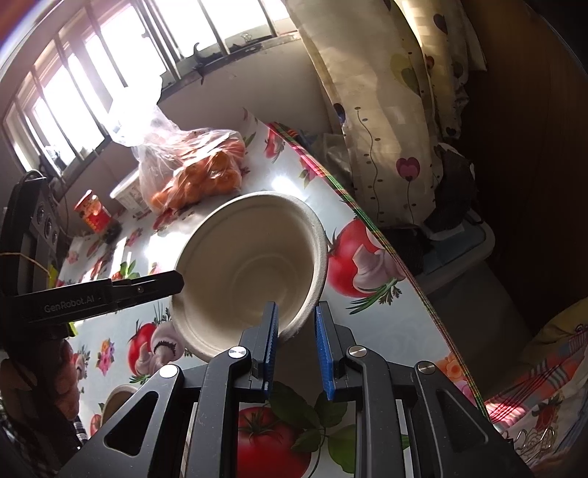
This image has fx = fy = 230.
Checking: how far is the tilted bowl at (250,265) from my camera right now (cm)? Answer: 20.2 centimetres
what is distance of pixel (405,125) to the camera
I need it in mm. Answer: 283 millimetres
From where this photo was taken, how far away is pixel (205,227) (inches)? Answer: 7.5 inches
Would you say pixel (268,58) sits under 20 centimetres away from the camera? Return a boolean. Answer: false
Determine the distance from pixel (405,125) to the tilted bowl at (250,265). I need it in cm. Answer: 30.9 centimetres
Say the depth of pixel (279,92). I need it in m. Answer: 0.484 metres
